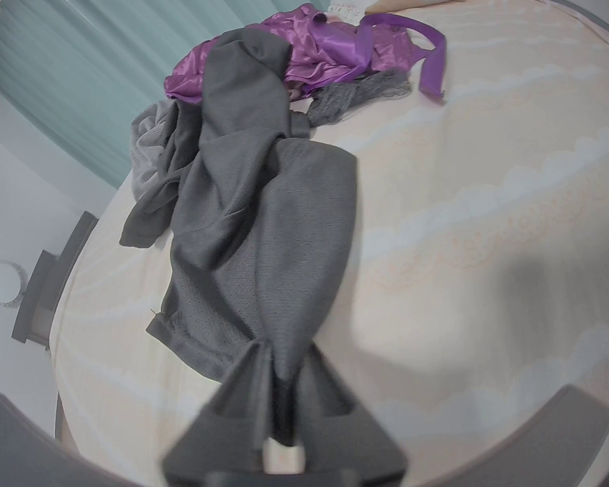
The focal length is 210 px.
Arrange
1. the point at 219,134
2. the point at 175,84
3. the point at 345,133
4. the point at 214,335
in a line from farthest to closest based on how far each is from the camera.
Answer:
1. the point at 175,84
2. the point at 219,134
3. the point at 345,133
4. the point at 214,335

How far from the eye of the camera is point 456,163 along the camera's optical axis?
91 millimetres

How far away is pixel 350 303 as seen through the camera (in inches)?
3.40

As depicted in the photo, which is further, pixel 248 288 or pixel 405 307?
pixel 248 288

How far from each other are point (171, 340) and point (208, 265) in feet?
0.182

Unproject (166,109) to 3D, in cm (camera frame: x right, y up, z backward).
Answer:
(-20.4, 20.3, -23.2)

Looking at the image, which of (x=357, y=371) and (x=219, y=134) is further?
(x=219, y=134)

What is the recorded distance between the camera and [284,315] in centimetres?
8.2

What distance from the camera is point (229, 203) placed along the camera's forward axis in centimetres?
13.0

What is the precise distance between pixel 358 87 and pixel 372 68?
0.098 ft

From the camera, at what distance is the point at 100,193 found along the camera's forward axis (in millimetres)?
1717

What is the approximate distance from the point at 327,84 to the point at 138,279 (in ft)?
0.976

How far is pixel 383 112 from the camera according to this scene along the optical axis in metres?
0.133

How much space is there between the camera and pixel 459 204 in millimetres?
83

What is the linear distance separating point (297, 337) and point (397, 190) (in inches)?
3.36

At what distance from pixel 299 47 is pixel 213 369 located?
0.974ft

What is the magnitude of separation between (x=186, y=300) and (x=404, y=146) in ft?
0.530

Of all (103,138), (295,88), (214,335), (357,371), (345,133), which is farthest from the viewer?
(103,138)

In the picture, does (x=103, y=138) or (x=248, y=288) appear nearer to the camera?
(x=248, y=288)

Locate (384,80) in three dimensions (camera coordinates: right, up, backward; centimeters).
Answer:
(7.1, 13.3, -13.9)

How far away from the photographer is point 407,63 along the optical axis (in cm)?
13.8

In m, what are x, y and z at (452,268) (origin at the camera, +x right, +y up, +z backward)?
(0.059, -0.010, -0.074)

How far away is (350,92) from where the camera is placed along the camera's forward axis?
0.139 m
